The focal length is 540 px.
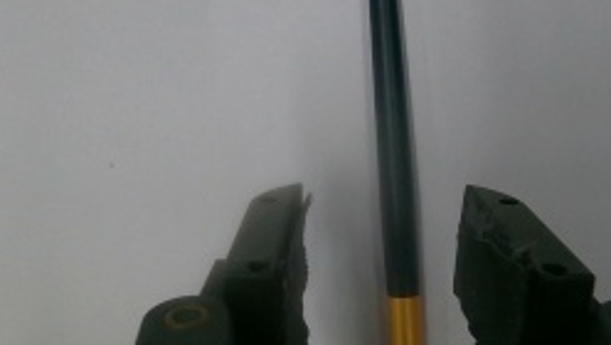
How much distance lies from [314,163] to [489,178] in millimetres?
42

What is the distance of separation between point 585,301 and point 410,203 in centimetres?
5.8

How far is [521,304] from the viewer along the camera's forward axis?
0.071 m

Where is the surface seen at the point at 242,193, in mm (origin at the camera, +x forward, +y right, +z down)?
(129, -15, 5)

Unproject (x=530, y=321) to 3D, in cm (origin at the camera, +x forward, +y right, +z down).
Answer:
(7.0, 3.0, 2.0)

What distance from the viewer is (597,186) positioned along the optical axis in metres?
0.123

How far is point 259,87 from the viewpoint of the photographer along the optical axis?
12.9 centimetres

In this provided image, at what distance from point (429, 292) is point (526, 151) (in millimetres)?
40

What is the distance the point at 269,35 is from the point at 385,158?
40mm

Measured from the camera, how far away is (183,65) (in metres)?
0.131

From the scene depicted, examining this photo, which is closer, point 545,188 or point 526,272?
point 526,272

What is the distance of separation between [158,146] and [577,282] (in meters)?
0.097

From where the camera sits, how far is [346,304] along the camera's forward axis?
12.6 cm

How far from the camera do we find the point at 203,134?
0.130 meters

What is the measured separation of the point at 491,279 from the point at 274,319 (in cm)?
3.4

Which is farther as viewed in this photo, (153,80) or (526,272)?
(153,80)

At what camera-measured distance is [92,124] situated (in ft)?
0.432

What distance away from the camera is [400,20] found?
12.7 cm

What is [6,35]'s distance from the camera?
13.4cm

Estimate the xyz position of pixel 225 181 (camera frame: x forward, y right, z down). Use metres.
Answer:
(0.129, -0.019, 0.002)
